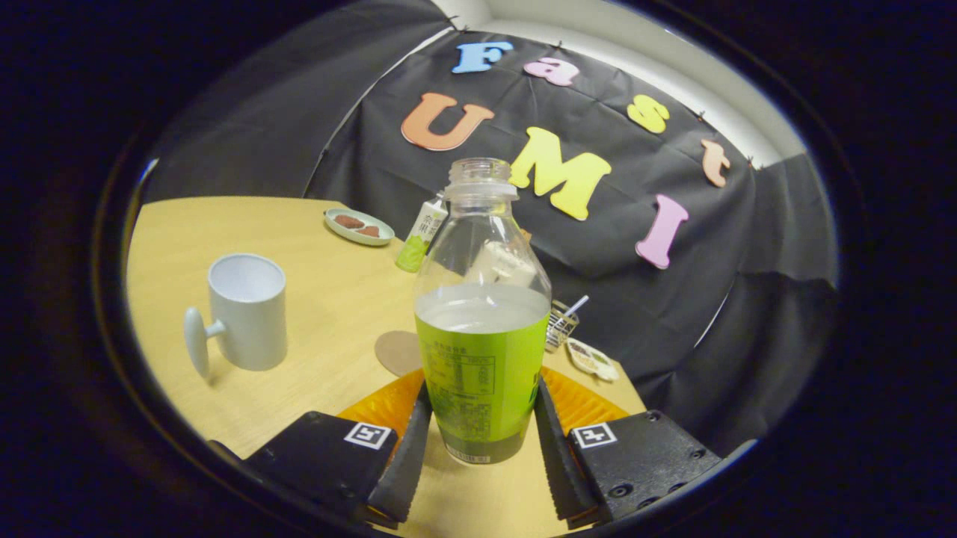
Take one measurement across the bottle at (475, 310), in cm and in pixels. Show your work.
Real span ≈ 5.8 cm
Edges: (415, 310), (549, 310)
Apparent span = 549 - 415 = 134 px
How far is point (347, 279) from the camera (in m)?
0.398
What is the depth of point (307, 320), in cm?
24.3
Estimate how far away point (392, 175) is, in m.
0.755
